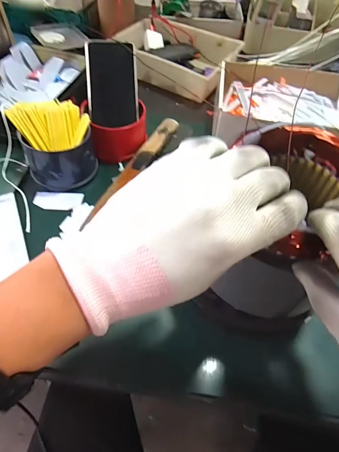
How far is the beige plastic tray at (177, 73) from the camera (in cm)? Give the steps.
Edge pixels: (113, 38), (221, 69)
Physical size ≈ 24.2 cm
Size in the image = √((221 - 113)² + (69 - 38)²) = 112 px
Focal length ≈ 310 px
Distance from the camera = focal length · physical size / size in the image = 310 · 24.2 / 112 = 67.0 cm
